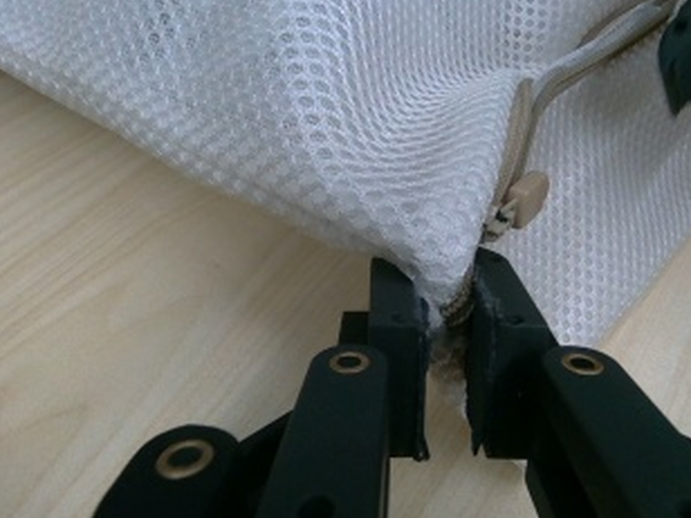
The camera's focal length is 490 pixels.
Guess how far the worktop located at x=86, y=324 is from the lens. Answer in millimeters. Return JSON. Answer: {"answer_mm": 152}
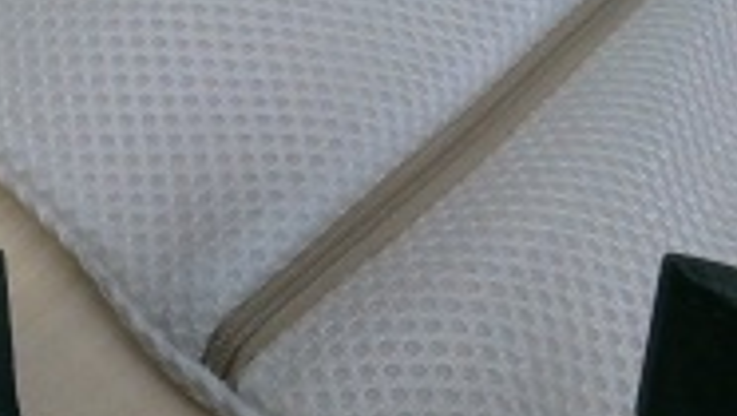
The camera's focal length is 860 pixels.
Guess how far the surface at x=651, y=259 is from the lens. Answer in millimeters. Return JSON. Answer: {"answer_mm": 174}
